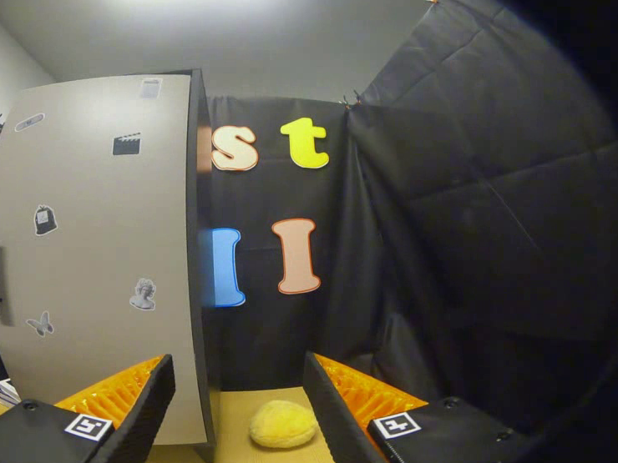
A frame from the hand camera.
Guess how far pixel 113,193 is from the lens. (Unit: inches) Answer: Its depth is about 13.8in.
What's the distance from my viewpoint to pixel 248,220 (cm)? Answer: 103.6cm from the camera.
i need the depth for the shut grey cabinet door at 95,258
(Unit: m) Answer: It's roughly 0.326m from the lens.
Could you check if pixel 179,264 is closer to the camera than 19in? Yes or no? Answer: Yes.
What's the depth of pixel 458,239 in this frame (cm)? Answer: Roughly 71.9cm from the viewpoint.
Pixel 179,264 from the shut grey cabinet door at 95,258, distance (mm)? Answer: It's about 147mm.
